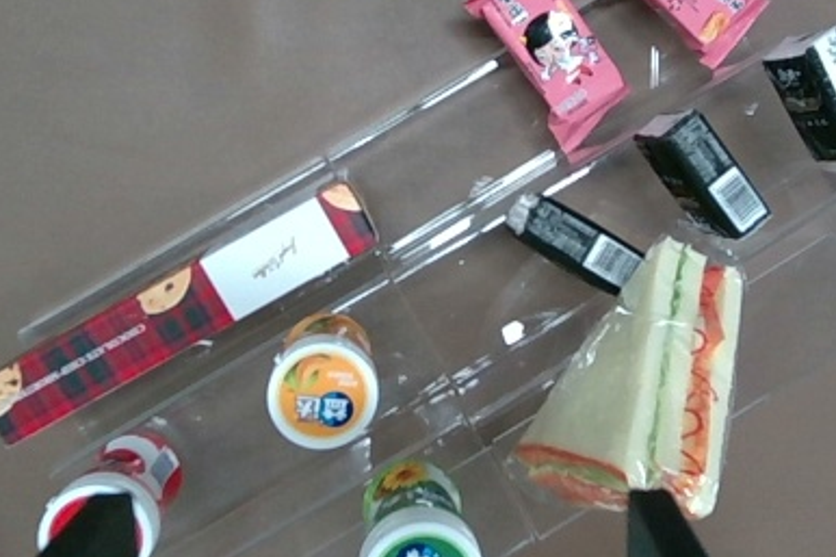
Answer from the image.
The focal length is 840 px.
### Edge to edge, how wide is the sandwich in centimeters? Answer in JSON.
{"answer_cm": 8.1}

